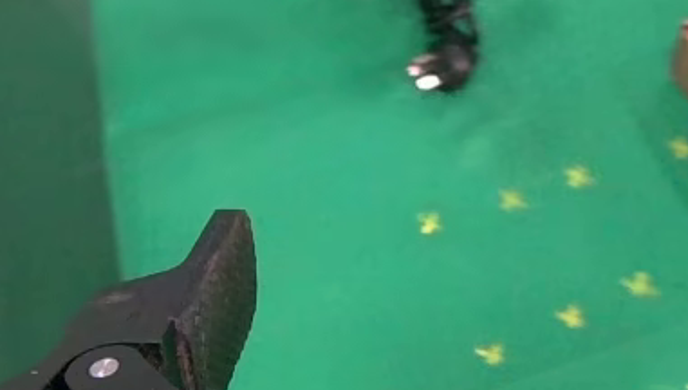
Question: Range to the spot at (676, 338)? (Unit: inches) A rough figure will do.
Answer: about 15 in

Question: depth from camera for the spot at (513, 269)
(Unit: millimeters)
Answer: about 422 mm

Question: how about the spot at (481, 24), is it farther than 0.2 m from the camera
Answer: yes

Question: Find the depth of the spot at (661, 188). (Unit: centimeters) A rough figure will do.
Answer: about 44 cm

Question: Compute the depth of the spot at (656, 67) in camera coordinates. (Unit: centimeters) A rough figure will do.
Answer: about 48 cm

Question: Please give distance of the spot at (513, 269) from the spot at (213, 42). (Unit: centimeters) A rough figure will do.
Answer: about 26 cm

